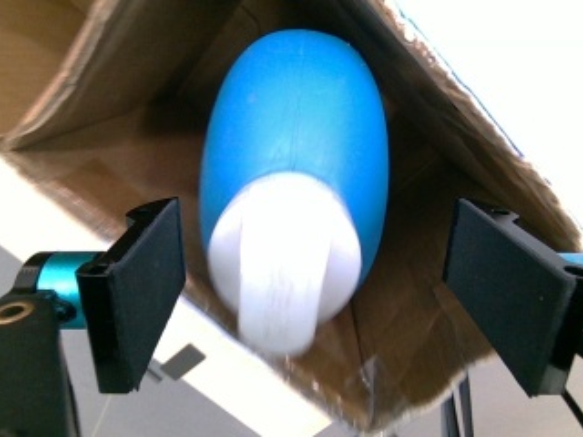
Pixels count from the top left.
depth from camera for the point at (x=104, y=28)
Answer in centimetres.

10.2 cm

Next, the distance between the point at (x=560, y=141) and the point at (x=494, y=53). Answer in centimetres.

7.5 cm

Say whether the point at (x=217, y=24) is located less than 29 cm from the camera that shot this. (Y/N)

Y

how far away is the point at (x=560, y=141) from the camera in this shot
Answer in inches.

10.4 in

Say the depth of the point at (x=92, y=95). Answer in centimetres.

12.9 cm

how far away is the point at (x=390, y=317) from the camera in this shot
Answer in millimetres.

182 mm

